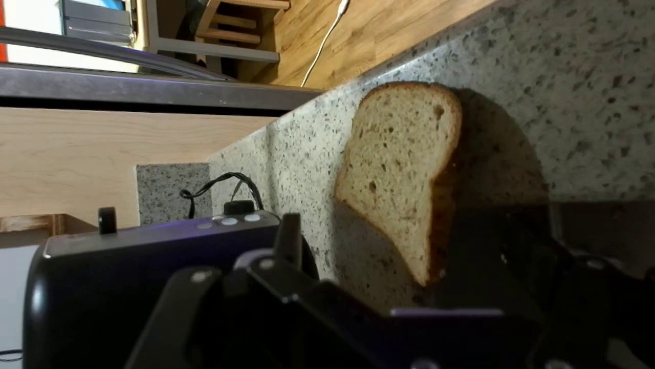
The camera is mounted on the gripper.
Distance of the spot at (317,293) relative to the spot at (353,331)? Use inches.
0.6 in

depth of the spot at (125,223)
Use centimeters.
52.7 cm

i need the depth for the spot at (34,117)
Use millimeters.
484 mm

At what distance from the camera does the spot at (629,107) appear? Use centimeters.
12.2 cm

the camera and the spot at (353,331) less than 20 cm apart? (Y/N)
Y

